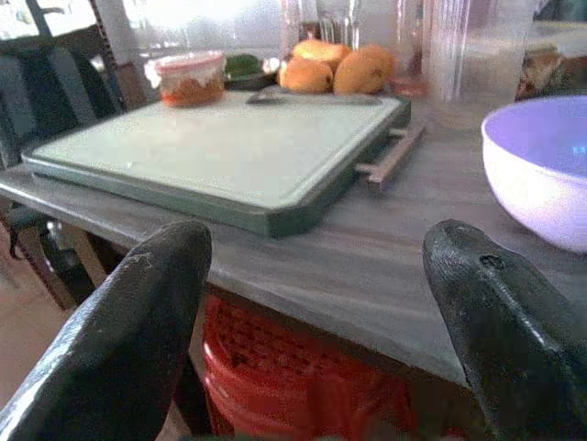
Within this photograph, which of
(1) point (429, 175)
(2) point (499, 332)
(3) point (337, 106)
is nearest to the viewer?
(2) point (499, 332)

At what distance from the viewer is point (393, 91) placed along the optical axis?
53.4 centimetres

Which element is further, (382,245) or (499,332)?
(382,245)

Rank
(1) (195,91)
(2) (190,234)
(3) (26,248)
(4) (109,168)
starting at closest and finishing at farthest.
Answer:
(2) (190,234)
(4) (109,168)
(1) (195,91)
(3) (26,248)

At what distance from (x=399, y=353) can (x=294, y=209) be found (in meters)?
0.117

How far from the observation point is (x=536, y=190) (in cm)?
18.9

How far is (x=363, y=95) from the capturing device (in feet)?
1.527

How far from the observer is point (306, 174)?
300mm

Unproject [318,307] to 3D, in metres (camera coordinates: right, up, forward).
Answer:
(0.012, -0.048, 0.211)

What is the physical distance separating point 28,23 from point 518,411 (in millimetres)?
1263

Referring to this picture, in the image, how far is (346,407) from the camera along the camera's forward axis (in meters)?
0.449

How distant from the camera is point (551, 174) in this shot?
0.177 metres

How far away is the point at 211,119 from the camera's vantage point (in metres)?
0.469

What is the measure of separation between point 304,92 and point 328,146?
20.8 centimetres

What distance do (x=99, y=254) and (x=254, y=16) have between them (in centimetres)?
68.9

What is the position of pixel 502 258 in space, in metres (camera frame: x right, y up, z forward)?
(0.040, -0.007, 0.074)

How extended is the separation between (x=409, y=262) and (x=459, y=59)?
24.0cm

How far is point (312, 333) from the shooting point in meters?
0.220

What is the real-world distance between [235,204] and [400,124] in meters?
0.226

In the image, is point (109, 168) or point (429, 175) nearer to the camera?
point (429, 175)

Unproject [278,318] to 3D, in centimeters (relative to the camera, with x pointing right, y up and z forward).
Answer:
(-1.1, -6.0, 23.5)

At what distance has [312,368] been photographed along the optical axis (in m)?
0.467

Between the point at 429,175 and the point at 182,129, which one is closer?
the point at 429,175
